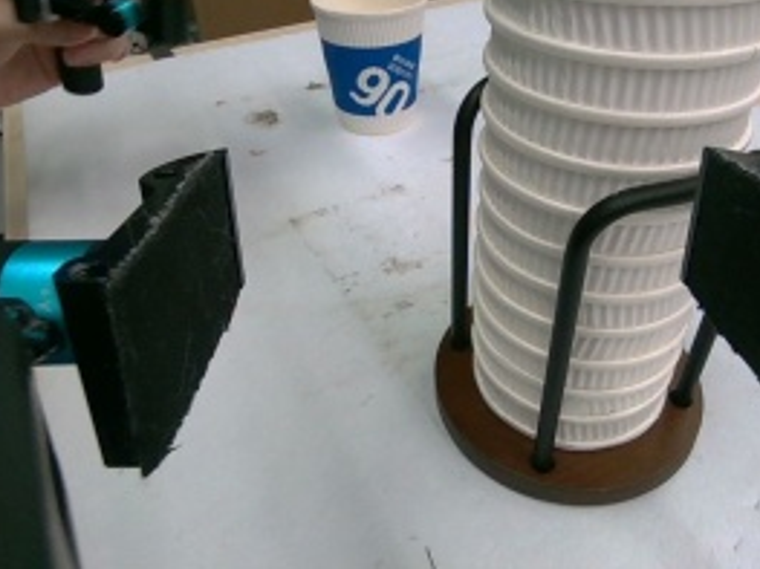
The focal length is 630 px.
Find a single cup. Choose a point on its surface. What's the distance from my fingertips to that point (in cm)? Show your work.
Where the fingertips would meet: pixel (462, 258), depth ~ 11.2 cm
Single cup: pixel (374, 53), depth ~ 41.5 cm
Forward = object depth - fingertip depth = 41.5 - 11.2 = 30.3 cm
Right of the fingertips ~ -3.4 cm
Down from the fingertips ~ -11.7 cm
Distance = sqrt(forward**2 + right**2 + down**2) = sqrt(30.3**2 + (-3.4)**2 + (-11.7)**2) = 32.7 cm
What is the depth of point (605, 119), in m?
0.153
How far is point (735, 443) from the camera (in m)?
0.240
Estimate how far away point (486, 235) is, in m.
0.209
